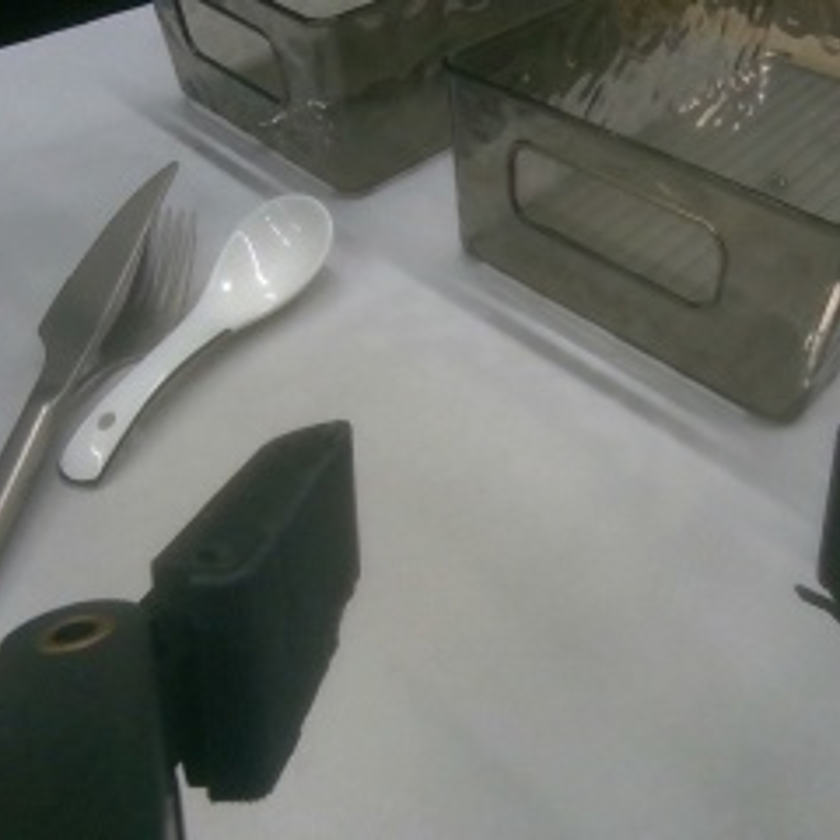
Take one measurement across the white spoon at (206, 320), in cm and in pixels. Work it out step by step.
Physical size: about 13.1 cm
Endpoints: (59, 468), (321, 206)
Size in pixels = sqrt((321 - 59)^2 + (468 - 206)^2) = 371 px
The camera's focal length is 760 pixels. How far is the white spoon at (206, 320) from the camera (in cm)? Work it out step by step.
Distance = focal length * physical size / size in pixels = 760 * 13.1 / 371 = 26.8 cm
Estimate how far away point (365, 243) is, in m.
0.314
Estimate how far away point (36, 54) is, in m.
0.427
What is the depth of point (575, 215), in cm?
25.1
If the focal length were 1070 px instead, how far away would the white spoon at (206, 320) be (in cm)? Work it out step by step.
Distance = focal length * physical size / size in pixels = 1070 * 13.1 / 371 = 37.8 cm
